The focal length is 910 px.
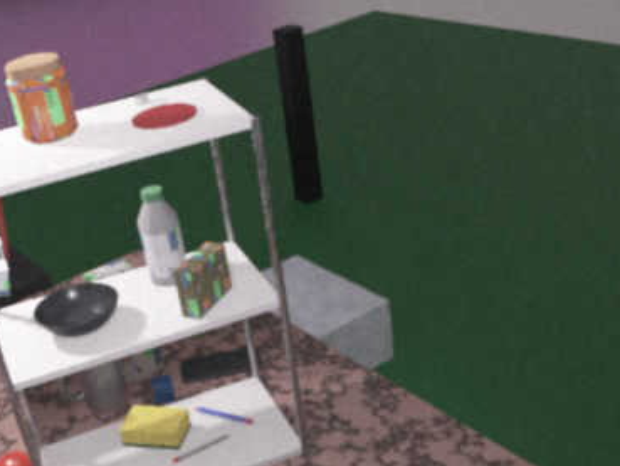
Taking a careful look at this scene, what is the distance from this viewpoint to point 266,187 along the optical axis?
1163mm

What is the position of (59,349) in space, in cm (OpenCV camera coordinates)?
(-33.5, 15.5, 119.2)

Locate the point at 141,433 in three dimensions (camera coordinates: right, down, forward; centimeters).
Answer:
(-26.0, 30.9, 137.9)

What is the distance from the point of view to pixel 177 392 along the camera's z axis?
1.54 meters

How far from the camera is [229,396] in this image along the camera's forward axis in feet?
4.90

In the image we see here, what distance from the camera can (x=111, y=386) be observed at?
4.887 feet

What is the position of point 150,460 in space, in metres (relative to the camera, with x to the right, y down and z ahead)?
(-0.245, 0.348, 1.365)

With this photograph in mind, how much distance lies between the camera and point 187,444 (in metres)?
1.39

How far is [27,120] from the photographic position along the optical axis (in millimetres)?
1129

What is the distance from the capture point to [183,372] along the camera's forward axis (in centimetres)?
157.4

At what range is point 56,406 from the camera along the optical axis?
153.9cm

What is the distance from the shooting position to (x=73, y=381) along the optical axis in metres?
1.60
